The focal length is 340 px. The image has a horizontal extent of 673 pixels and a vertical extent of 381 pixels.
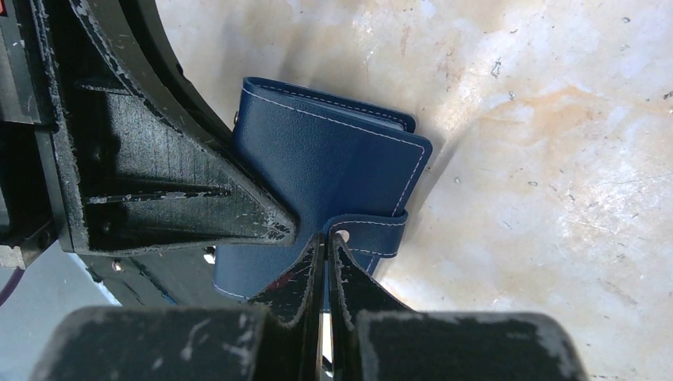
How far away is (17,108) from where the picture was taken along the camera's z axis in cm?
9.7

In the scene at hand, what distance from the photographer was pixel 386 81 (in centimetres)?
15.2

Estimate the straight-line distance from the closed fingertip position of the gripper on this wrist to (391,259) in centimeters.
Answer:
4.1

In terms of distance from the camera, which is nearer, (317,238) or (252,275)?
(317,238)

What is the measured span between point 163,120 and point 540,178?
0.140 meters

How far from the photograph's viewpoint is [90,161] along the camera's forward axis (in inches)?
4.51

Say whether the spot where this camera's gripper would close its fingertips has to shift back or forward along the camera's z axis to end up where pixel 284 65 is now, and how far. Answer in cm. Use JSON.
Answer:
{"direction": "forward", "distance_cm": 2.4}

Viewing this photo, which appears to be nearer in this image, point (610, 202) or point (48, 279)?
point (610, 202)

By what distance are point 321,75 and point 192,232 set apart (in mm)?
93

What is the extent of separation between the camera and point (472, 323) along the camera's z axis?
3.3cm

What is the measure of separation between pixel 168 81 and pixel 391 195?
100mm

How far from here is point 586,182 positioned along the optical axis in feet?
0.418

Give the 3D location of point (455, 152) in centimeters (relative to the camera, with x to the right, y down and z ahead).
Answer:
(5.1, -1.7, 14.6)

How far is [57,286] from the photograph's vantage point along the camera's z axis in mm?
336

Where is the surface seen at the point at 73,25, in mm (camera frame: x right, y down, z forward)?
(-76, -48, 97)

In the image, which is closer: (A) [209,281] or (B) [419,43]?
(B) [419,43]

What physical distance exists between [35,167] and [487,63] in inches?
6.42

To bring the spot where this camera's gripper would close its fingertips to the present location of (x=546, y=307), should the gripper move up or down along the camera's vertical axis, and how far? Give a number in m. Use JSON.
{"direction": "down", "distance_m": 0.028}

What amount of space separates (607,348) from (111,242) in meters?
0.200

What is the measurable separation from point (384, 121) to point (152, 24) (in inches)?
3.90

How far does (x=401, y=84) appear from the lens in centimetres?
15.0

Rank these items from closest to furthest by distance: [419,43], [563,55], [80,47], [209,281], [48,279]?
1. [80,47]
2. [563,55]
3. [419,43]
4. [209,281]
5. [48,279]

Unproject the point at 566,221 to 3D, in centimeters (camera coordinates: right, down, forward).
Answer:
(9.0, 1.1, 13.3)

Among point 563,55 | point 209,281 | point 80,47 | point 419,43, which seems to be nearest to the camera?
point 80,47

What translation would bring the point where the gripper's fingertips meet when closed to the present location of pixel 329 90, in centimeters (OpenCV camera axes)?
(0.1, -7.0, 1.6)

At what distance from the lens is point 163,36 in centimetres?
13.4

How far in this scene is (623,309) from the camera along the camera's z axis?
13.1 centimetres
